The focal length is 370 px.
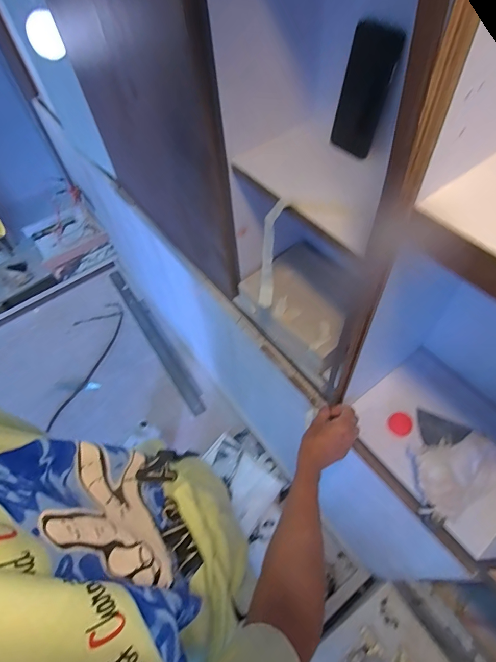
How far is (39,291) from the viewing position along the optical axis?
1916 millimetres

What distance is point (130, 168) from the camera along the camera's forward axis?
112.3cm

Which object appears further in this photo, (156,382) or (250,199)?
(156,382)

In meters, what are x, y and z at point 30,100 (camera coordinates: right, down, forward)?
(-0.977, -1.034, 1.647)

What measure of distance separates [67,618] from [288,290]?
68.7cm

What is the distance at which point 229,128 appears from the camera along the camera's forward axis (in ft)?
2.24

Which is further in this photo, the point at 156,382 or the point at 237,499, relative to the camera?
the point at 156,382

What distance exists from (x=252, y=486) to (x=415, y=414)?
803 millimetres

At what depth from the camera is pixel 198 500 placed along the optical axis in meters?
0.45

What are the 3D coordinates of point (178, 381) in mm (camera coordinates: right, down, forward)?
(-307, 223, 1627)

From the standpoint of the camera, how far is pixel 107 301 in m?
1.88

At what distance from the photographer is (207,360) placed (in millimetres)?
1614

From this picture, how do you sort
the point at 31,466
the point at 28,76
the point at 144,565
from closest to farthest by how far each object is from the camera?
the point at 31,466 → the point at 144,565 → the point at 28,76

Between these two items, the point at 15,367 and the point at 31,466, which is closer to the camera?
the point at 31,466

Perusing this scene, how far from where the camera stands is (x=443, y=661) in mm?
898

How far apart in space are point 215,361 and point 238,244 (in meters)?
0.89

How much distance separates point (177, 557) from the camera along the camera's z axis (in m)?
0.36

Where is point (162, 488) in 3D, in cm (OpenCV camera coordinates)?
(-9.0, 16.5, 38.5)

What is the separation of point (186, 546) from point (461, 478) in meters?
0.47

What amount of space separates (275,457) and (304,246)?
82.8 cm

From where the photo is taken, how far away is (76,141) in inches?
66.03

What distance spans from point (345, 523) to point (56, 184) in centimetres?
197.7

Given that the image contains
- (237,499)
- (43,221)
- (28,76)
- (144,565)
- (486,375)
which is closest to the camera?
(144,565)
